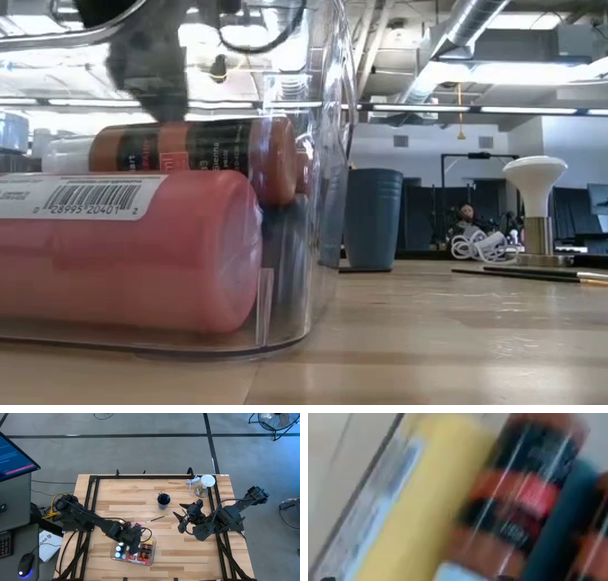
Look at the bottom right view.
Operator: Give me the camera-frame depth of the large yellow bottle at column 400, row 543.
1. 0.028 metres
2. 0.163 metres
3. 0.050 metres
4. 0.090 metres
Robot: 2
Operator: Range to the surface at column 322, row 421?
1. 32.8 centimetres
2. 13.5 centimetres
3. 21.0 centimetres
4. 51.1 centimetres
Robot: 3
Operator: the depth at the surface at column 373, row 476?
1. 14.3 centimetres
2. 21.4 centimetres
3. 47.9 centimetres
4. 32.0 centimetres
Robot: 2
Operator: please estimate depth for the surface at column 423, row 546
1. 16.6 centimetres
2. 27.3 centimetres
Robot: 1
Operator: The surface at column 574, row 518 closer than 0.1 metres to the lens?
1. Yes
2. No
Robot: 2
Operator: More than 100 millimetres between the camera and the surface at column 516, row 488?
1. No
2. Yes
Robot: 2
